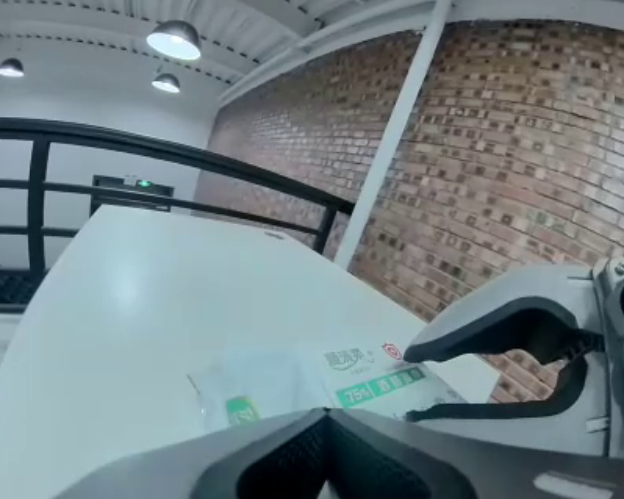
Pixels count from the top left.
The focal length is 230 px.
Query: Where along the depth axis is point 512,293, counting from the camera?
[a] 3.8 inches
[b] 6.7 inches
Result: a
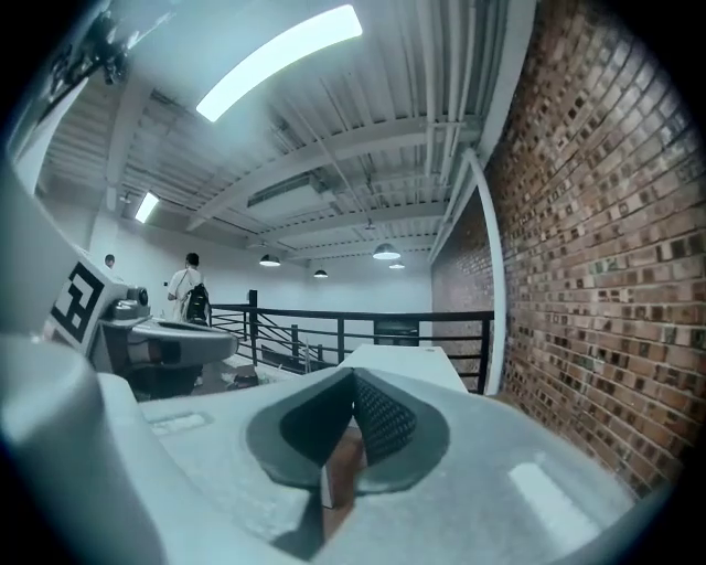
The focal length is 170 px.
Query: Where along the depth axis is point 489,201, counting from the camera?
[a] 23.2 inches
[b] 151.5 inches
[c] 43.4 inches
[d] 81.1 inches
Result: c
